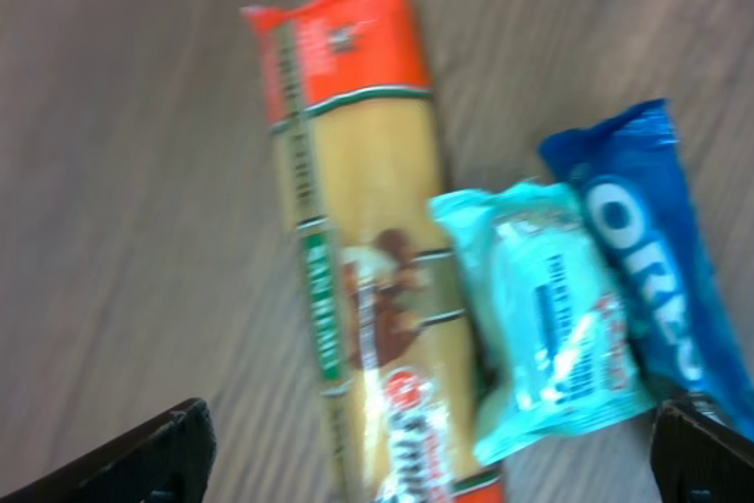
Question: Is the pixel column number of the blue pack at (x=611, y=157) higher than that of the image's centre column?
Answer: Yes

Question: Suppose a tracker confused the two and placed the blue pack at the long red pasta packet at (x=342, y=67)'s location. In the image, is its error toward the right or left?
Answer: Left

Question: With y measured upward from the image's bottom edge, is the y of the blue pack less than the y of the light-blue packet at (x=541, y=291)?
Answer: No

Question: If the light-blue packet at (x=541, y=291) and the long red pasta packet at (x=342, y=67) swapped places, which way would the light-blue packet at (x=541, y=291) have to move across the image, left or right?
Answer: Left

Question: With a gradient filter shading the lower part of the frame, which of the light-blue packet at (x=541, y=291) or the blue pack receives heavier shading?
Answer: The light-blue packet

